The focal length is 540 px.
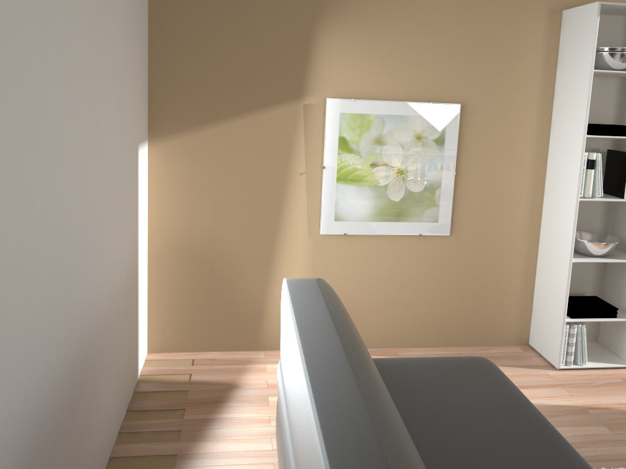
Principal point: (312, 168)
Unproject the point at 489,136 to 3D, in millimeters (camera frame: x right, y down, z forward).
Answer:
(1087, -195, 3315)

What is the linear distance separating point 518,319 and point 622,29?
194 cm

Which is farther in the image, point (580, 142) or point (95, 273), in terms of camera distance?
point (580, 142)

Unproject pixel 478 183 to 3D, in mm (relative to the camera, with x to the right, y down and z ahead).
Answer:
(1029, 96, 3348)

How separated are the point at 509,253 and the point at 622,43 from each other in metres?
1.48

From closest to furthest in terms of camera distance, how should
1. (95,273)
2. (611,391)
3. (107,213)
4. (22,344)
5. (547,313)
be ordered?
(22,344) → (95,273) → (107,213) → (611,391) → (547,313)

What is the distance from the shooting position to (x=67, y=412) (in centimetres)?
171

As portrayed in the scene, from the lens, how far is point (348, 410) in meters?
1.26

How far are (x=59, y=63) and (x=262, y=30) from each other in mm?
1634

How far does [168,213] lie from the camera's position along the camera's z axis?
10.3ft

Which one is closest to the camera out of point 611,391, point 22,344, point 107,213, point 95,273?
point 22,344

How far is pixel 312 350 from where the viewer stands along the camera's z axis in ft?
5.08

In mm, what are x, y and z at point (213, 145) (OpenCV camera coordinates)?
(-574, -129, 3107)

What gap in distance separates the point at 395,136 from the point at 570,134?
1.02 meters

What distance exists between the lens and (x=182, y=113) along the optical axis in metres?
3.06

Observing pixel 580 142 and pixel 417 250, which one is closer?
pixel 580 142

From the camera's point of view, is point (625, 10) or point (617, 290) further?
point (617, 290)

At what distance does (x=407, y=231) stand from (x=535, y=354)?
116cm

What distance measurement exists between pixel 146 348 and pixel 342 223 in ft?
4.52

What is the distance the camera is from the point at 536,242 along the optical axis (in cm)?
345

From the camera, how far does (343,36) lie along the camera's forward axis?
312cm

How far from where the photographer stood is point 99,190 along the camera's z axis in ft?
6.66

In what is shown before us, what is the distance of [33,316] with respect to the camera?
1.41 metres
